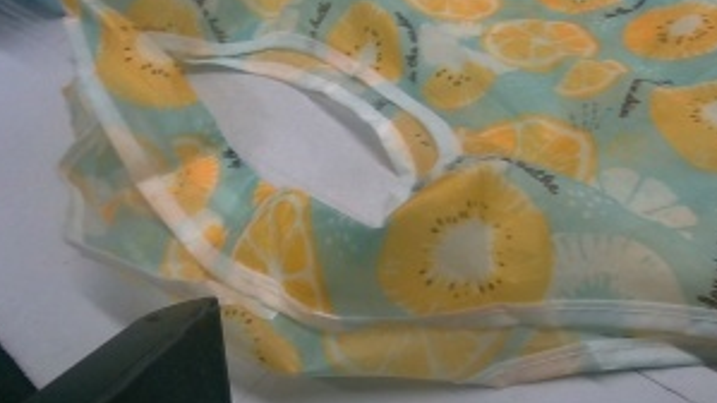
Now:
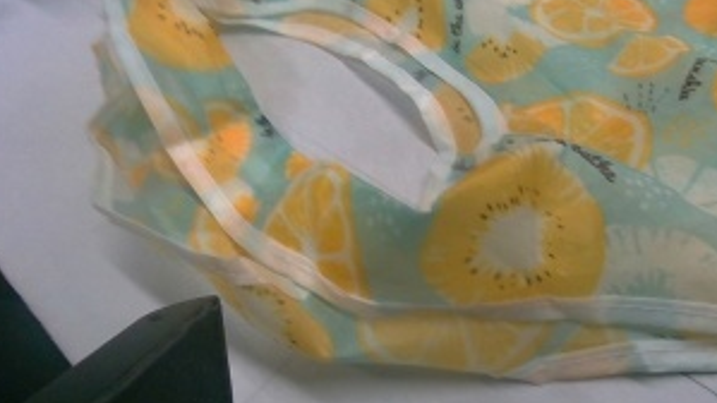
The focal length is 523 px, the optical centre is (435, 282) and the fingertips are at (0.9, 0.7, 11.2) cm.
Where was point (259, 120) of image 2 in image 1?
[227, 153]
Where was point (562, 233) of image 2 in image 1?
[510, 243]
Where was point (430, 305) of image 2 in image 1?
[390, 317]
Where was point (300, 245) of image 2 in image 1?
[266, 268]
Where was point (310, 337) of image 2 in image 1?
[278, 353]
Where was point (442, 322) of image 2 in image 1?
[403, 333]
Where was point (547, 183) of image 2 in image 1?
[494, 197]
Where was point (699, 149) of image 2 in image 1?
[639, 162]
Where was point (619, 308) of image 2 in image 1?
[569, 310]
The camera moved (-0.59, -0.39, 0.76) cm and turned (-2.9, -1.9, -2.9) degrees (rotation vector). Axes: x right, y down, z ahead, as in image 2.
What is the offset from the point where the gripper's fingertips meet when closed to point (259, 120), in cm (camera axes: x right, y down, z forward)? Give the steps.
In image 1: (227, 153)
Lens distortion: small
Corrected for the turn = (227, 153) rotated by (2.9, 1.9, 2.9) degrees = (251, 116)
Disparity in x = 251 - 259 = -8 px, too small to triangulate
Depth by eye ≈ 19.5 cm
Right of the camera = (x - centre x) × depth / focal length = (259 - 435) × 19.5 / 523 = -6.6 cm
Down from the camera = (y - centre y) × depth / focal length = (120 - 282) × 19.5 / 523 = -6.0 cm
From the fingertips = (right, down, depth) - fingertips = (-6.6, -6.0, 19.5) - (0.9, 0.7, 11.2) = (-7.5, -6.7, 8.3) cm
If I closed now, would that point be between the fingertips? no
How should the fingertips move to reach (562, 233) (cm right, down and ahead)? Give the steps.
In image 1: (510, 243)
Lens distortion: small
Corrected for the turn = (510, 243) rotated by (2.9, 1.9, 2.9) degrees = (531, 220)
Disparity in x = 531 - 562 = -31 px
Pixels from centre = 531 - 435 = 96 px
Depth = (focal length × move right - pixels from centre × move ahead) / disparity = (523 × (-0.59) - 96 × 0.76) / (-31) = (-308.57 - 72.96) / (-31) = -381.53 / (-31) = 12.3 cm
Right of the camera = (x - centre x) × depth / focal length = (562 - 435) × 12.3 / 523 = 3.0 cm
Down from the camera = (y - centre y) × depth / focal length = (233 - 282) × 12.3 / 523 = -1.2 cm
From the fingertips = (right, down, depth) - fingertips = (3.0, -1.2, 12.3) - (0.9, 0.7, 11.2) = (2.1, -1.9, 1.1) cm
If I closed now, would that point be between the fingertips? no
